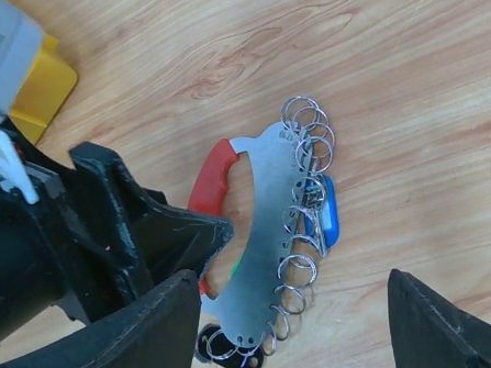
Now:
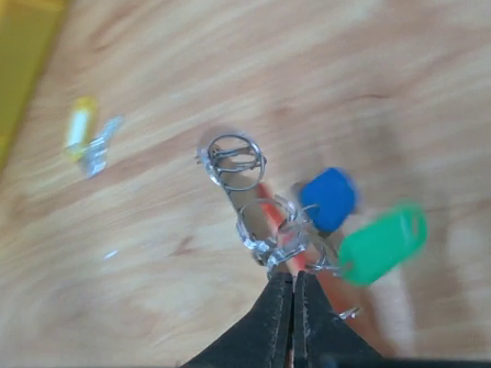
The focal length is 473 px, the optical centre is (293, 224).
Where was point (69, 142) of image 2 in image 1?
hidden
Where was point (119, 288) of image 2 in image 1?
hidden
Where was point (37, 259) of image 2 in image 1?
out of view
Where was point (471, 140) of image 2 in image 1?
[373, 237]
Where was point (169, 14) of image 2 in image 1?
[142, 136]
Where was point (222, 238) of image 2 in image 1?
hidden
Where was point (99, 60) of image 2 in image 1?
hidden
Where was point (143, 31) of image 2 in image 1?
[118, 146]
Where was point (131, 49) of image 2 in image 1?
hidden
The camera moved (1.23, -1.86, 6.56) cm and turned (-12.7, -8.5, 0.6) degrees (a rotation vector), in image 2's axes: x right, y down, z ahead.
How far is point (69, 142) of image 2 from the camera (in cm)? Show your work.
Match in image 1: hidden, so can't triangulate
Estimated depth ≈ 35.2 cm
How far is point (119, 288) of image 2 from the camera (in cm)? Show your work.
Match in image 1: hidden, so can't triangulate
Estimated depth ≈ 34.4 cm
